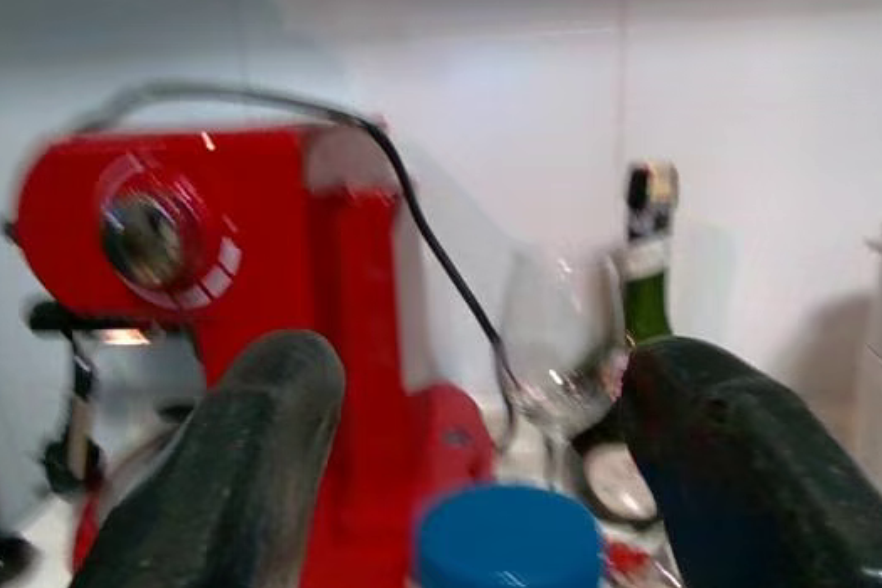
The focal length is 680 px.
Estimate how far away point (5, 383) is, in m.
0.62
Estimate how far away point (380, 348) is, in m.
0.39
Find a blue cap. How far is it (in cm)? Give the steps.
Position in the image: (506, 555)
Opposite edges: (415, 565), (600, 565)
Apparent size = 600 - 415 = 185 px
True size ~ 2.7 cm
Distance = focal length * true size / apparent size = 680 * 2.7 / 185 = 9.9 cm
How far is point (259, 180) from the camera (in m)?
0.33
